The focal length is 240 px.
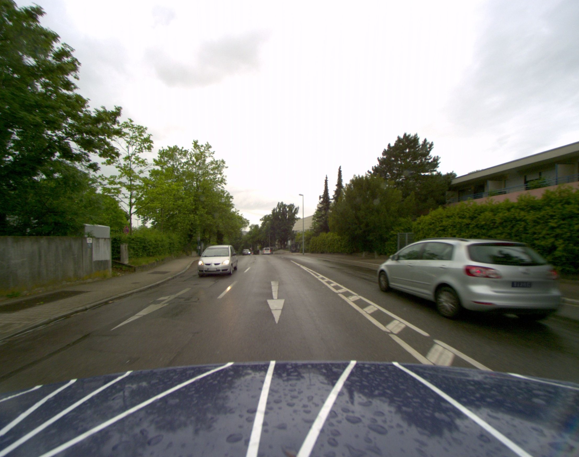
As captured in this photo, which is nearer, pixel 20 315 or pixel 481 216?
pixel 20 315

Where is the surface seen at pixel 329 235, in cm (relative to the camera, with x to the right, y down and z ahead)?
(571, 105, 3597)

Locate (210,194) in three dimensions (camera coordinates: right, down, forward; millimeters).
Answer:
(-10293, -4305, 30285)

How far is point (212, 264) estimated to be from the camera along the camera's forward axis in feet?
36.8

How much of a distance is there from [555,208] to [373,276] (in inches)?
260

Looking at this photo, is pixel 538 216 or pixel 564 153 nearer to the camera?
pixel 538 216

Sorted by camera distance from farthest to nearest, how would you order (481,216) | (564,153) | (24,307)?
(564,153), (481,216), (24,307)

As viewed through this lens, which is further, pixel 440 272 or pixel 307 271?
pixel 307 271

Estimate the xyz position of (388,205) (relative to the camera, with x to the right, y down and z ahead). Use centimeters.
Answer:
(789, -178, 1997)

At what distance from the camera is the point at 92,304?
6252 millimetres

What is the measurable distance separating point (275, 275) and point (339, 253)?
2158 centimetres

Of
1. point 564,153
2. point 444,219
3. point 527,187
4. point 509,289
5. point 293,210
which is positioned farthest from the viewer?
point 293,210

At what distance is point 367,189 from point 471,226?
9.41 m

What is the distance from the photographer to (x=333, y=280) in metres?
10.2

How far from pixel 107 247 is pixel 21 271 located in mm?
3591

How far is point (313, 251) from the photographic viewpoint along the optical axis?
141ft

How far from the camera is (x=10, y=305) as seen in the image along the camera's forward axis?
19.3ft

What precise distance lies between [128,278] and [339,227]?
58.4ft

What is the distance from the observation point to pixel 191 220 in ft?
95.5

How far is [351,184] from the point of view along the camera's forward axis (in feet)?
70.1

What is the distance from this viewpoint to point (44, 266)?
23.4 ft

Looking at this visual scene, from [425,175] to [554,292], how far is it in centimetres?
2490

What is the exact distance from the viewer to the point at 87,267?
887 centimetres
